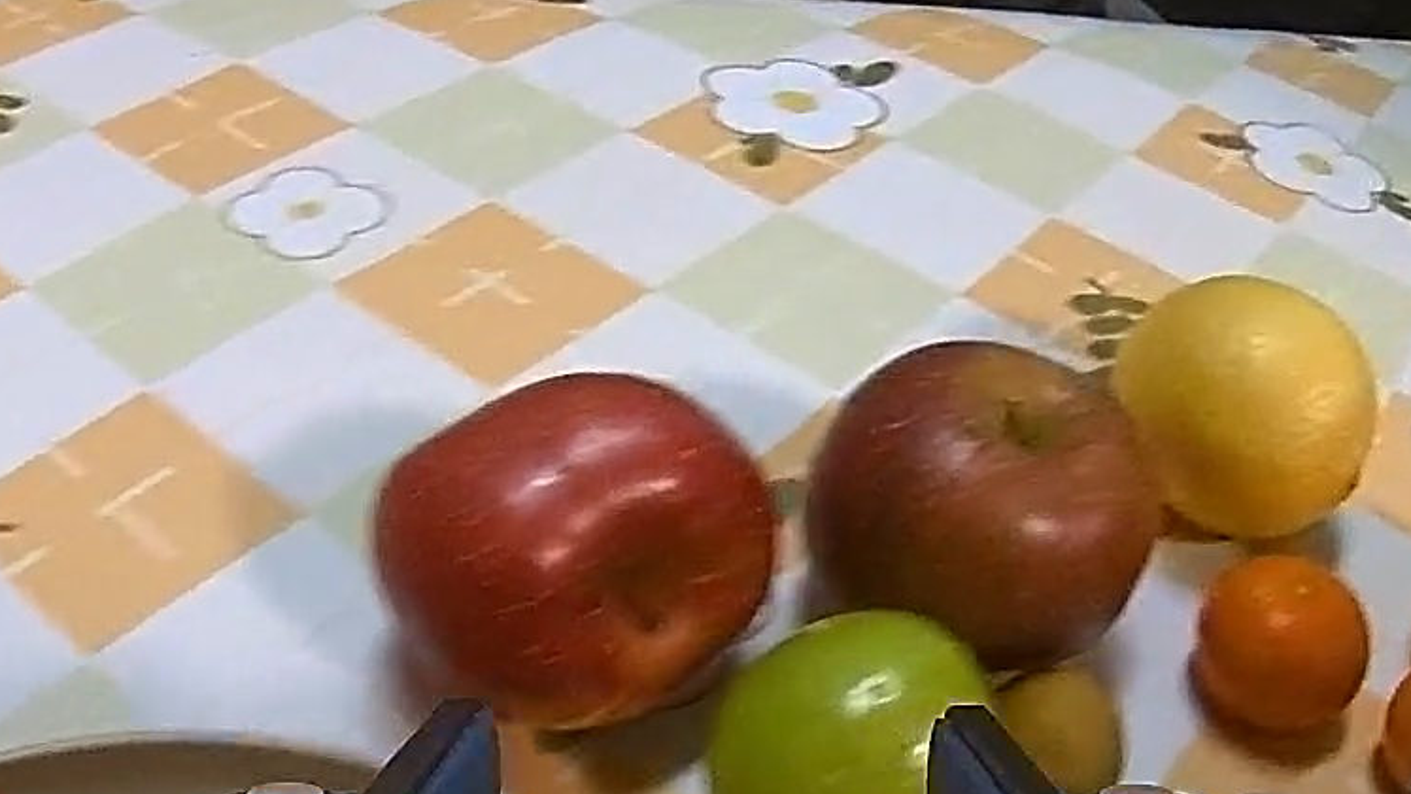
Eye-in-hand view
In standard pixel coordinates, does the green apple seen at x=824, y=723 have a larger x-coordinate than the red apple seen at x=582, y=543?
=> yes
Sorting the red apple seen at x=582, y=543 and the green apple seen at x=824, y=723 by pixel x in descending order, which comes first, the green apple seen at x=824, y=723 or the red apple seen at x=582, y=543?
=> the green apple
